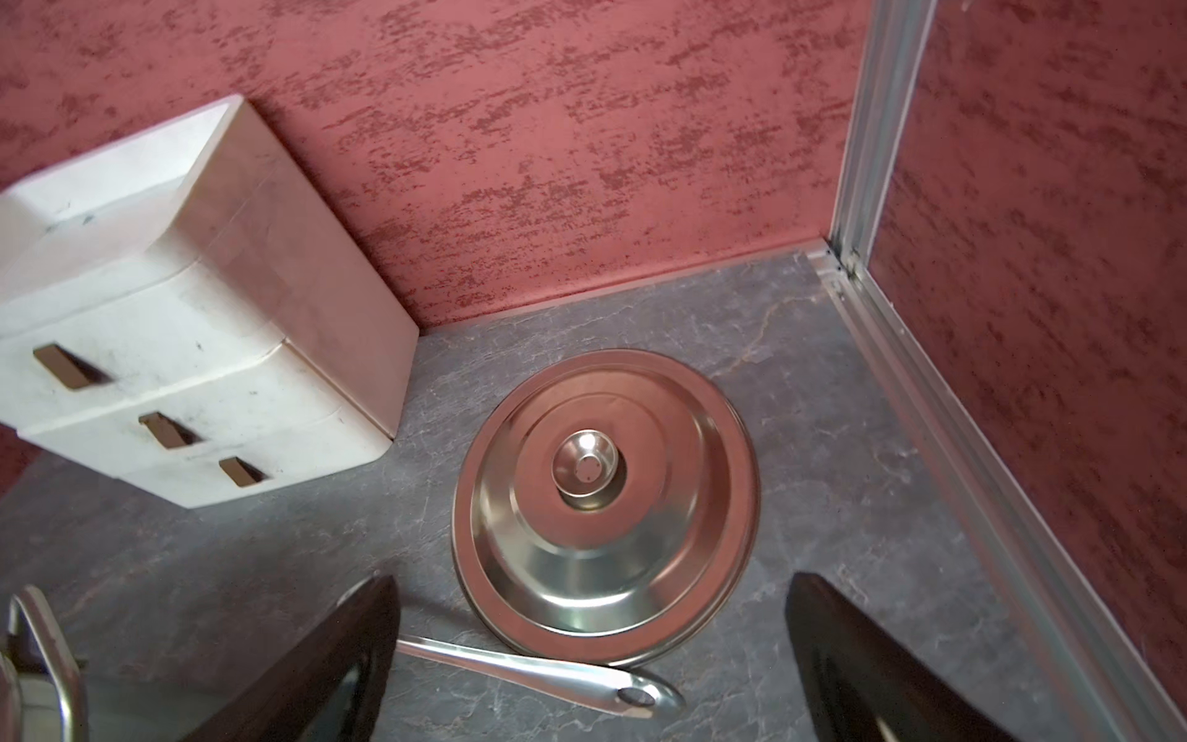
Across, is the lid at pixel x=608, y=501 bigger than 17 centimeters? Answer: yes
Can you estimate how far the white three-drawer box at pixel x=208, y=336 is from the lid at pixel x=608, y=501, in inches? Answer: 12.8 inches
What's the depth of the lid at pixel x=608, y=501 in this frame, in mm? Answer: 328 millimeters
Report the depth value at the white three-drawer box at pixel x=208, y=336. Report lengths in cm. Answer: 31.1 centimeters
